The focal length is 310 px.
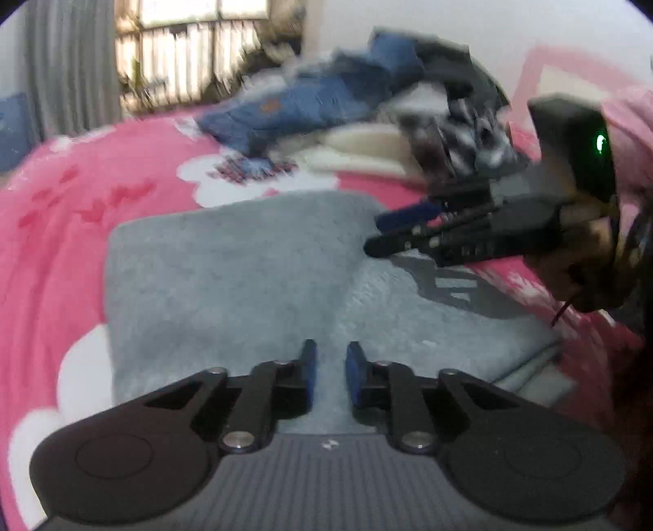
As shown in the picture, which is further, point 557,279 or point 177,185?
point 177,185

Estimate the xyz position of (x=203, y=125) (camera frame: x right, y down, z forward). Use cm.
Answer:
(-25.4, -30.8, 50.1)

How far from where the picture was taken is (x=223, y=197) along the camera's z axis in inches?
12.97

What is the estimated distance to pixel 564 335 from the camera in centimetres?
22.6

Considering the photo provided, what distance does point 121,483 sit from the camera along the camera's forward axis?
0.037m

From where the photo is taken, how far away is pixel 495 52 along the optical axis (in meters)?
1.057

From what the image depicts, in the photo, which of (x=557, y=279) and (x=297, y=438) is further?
(x=557, y=279)

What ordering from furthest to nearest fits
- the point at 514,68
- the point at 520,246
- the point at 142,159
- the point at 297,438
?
the point at 514,68 > the point at 142,159 > the point at 520,246 > the point at 297,438

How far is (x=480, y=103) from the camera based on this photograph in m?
0.439

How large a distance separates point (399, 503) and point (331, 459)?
1.8cm

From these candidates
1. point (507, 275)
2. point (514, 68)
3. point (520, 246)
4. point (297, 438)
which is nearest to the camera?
point (297, 438)

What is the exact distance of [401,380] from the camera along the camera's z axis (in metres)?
0.089

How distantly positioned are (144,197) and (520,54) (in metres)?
1.715

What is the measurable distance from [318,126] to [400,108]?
134mm

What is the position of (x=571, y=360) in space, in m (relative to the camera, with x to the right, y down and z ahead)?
(0.216, 0.072, 0.203)

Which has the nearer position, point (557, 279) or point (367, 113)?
point (557, 279)

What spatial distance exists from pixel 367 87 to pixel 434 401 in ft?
1.706

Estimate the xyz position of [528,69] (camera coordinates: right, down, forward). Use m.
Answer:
(0.960, -1.038, 0.968)

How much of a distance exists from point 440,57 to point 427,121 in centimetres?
17.3

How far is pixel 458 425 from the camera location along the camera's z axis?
67mm

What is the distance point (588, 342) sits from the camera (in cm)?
22.2

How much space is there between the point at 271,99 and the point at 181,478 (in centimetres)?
56.2

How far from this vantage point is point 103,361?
158mm
